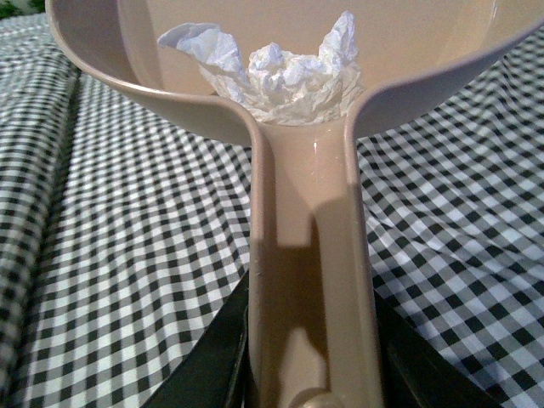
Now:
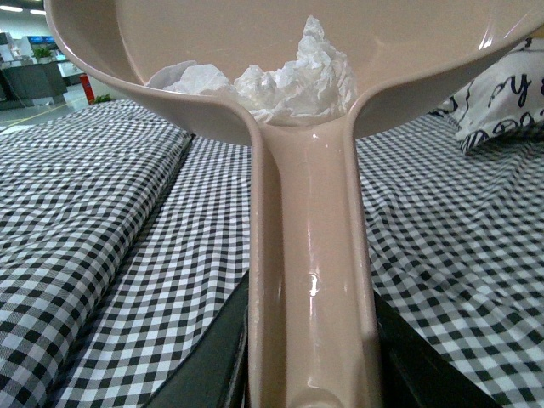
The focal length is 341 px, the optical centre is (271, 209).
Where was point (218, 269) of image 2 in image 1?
[173, 298]
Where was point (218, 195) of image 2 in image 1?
[138, 164]
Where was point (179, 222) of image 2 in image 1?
[95, 221]
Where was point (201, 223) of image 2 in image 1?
[126, 218]
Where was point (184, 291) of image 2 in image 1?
[134, 349]
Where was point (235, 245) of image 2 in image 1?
[185, 245]
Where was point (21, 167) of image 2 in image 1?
out of view
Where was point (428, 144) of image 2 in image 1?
hidden
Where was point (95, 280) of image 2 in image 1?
out of view
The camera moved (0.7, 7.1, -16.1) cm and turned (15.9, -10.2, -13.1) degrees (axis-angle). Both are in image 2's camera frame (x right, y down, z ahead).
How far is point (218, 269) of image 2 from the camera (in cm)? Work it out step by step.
Match in image 1: (173, 298)
Lens distortion: small
With the camera's turn undone = (173, 298) rotated by (-15.9, 10.2, 13.1) degrees = (199, 382)
Disparity in y = 382 − 269 = 113 px
Pixels from centre = 382 − 209 = 173 px
Depth = (focal length × move down − pixels from centre × move ahead) / disparity = (341 × 7.1 − 173 × (-16.1)) / 113 = (2421.1 − (-2785.3)) / 113 = 5206.4 / 113 = 46.1 cm
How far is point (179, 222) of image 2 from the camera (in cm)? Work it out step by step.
Match in image 1: (95, 221)
Lens distortion: small
With the camera's turn undone = (95, 221) rotated by (-15.9, 10.2, 13.1) degrees = (153, 281)
Disparity in y = 281 − 222 = 59 px
Pixels from centre = 281 − 209 = 72 px
Depth = (focal length × move down − pixels from centre × move ahead) / disparity = (341 × 7.1 − 72 × (-16.1)) / 59 = (2421.1 − (-1159.2)) / 59 = 3580.3 / 59 = 60.7 cm
